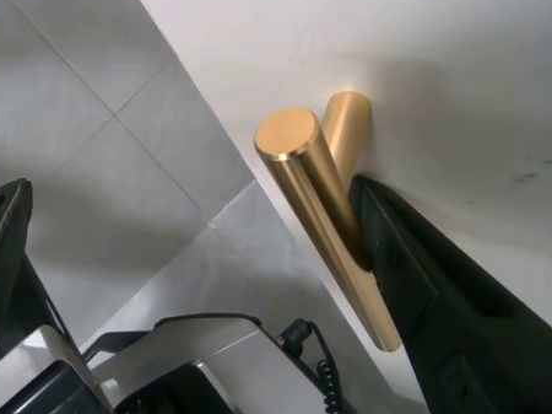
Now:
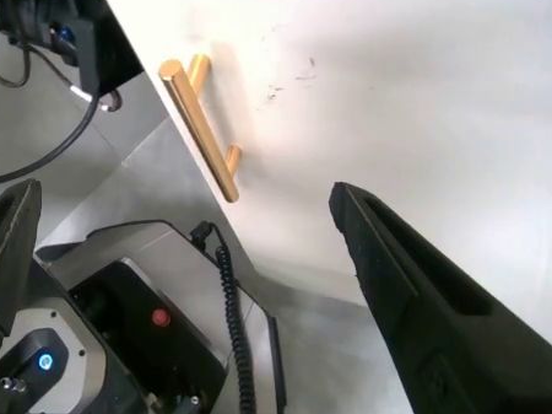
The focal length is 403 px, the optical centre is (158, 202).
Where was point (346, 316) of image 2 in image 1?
out of view
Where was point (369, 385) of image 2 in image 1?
out of view
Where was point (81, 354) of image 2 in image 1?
out of view
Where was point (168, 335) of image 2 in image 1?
out of view
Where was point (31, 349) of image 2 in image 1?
out of view
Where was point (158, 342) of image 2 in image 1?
out of view
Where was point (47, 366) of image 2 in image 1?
out of view
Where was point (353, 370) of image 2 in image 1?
out of view
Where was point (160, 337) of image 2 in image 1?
out of view
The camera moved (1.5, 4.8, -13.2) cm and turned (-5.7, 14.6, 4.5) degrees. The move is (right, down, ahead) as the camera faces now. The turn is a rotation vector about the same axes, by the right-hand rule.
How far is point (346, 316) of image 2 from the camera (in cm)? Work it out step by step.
Same point in image 1: out of view, so can't triangulate
Estimated depth ≈ 72.2 cm
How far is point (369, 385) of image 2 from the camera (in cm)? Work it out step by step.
Same point in image 1: out of view, so can't triangulate
Estimated depth ≈ 67.3 cm
